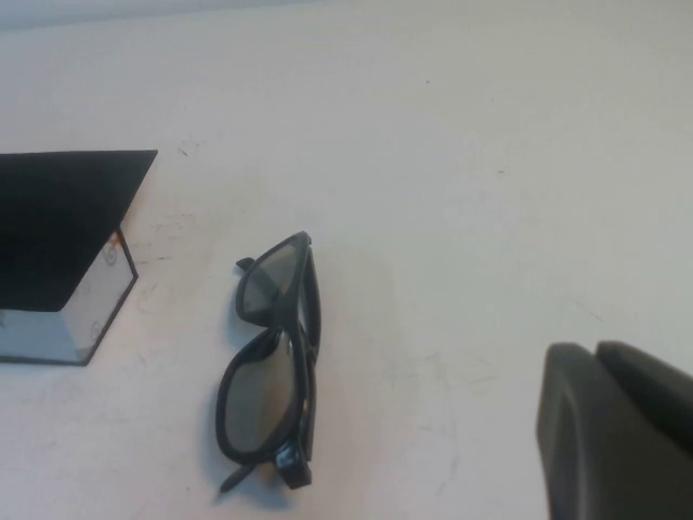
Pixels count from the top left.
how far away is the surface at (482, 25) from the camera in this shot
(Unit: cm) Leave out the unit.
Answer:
61.7
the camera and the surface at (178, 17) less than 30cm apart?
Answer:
No
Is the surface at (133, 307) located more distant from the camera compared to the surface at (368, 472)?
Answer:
Yes
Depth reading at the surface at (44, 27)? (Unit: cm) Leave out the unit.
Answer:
74.1
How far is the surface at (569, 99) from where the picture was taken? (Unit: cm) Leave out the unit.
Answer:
48.6
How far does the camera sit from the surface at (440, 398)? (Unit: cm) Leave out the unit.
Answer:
28.2
